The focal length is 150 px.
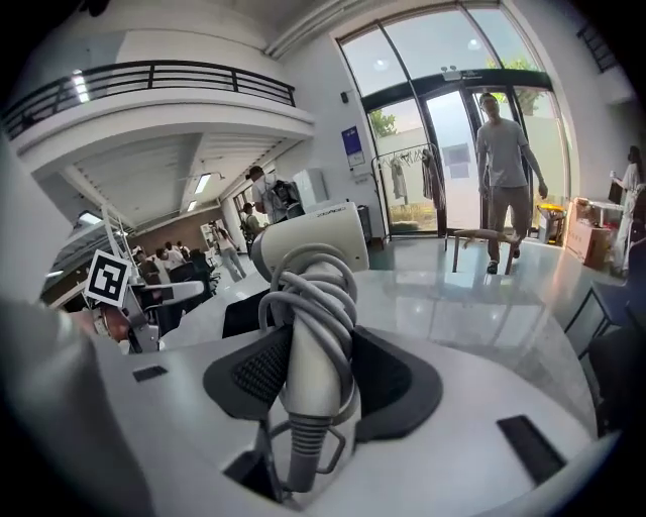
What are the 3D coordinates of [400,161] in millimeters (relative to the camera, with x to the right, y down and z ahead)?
(1100, -1361, 1901)

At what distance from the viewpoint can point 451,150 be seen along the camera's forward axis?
1.61 metres

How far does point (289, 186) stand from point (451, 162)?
2.40 m

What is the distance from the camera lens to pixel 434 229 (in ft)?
7.28

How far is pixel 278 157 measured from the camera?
312.8 centimetres

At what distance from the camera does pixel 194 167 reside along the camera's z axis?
2029 millimetres

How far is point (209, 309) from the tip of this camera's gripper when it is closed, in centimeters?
72.5

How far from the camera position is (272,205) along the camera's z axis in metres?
1.80

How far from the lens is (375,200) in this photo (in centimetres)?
239.4

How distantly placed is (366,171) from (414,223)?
1.19 meters

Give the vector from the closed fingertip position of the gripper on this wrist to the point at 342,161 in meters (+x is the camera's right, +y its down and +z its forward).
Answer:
(0.315, -1.670, 2.300)

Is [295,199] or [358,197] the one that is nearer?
[295,199]

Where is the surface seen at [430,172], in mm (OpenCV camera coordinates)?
(1394, -1084, 1642)

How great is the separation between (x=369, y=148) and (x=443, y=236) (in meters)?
1.85

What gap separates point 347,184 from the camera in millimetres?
2551

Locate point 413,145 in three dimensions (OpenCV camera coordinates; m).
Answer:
(1.376, -1.686, 1.890)

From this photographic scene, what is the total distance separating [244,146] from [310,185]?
63.60 inches

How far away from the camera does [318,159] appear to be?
8.630 feet

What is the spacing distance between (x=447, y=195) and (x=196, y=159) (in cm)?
406.3

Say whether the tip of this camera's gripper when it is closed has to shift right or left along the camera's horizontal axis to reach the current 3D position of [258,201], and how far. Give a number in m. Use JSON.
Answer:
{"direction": "left", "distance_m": 0.824}

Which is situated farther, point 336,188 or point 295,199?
point 336,188

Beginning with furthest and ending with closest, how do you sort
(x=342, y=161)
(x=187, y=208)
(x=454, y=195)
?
(x=187, y=208) > (x=342, y=161) > (x=454, y=195)

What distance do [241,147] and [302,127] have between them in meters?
1.29

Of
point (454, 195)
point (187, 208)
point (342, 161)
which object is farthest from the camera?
point (187, 208)

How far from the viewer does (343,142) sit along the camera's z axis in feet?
7.37

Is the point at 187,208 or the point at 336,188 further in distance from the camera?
the point at 187,208

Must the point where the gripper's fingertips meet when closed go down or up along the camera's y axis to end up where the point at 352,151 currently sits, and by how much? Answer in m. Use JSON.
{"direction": "up", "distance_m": 1.751}
